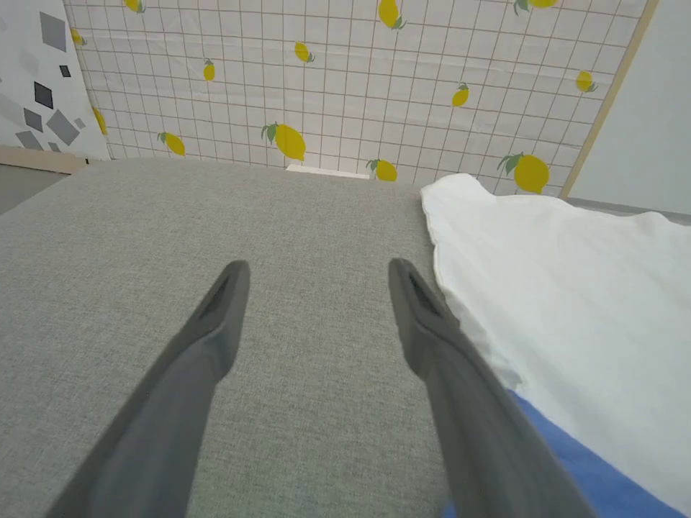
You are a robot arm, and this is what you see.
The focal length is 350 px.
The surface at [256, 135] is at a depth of 91.1 cm.
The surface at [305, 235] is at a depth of 30.7 cm.
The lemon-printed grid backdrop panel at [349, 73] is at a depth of 79.2 cm.
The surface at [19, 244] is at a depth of 27.2 cm.
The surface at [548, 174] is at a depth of 87.8 cm.
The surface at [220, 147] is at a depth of 94.6 cm.
